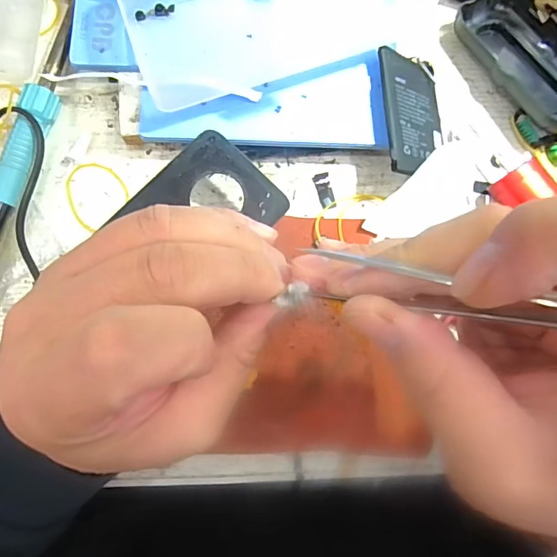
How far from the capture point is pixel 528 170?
0.933 ft

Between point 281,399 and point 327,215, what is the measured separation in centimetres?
12.4

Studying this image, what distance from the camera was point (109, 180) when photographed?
0.983ft

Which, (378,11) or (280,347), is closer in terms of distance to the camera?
(280,347)

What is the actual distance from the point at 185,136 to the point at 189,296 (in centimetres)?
18.1

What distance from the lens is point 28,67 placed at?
0.286 metres

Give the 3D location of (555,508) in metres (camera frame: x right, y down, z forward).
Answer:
(0.075, 0.062, 0.129)

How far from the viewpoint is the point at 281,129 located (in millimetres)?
285

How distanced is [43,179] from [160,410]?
22.0cm

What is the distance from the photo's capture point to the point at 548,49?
308 millimetres

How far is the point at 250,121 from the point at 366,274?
0.183 meters

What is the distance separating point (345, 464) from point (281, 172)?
19.4 centimetres

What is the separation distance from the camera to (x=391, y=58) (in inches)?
11.11

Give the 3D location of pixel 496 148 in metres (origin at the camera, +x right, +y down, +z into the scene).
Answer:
(0.154, -0.093, 0.317)

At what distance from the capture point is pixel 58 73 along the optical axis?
0.960 feet

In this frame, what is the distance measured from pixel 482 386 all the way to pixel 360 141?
19.8 centimetres

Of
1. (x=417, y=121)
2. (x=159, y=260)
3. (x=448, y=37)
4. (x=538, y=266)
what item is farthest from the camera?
(x=448, y=37)

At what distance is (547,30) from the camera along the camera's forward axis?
30.6 cm

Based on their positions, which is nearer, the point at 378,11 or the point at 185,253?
the point at 185,253

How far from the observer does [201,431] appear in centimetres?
16.3

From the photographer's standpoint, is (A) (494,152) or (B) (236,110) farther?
(A) (494,152)

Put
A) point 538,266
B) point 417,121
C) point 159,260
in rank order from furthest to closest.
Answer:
1. point 417,121
2. point 159,260
3. point 538,266

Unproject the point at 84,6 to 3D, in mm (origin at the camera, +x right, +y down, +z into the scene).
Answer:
(-132, -186, 284)
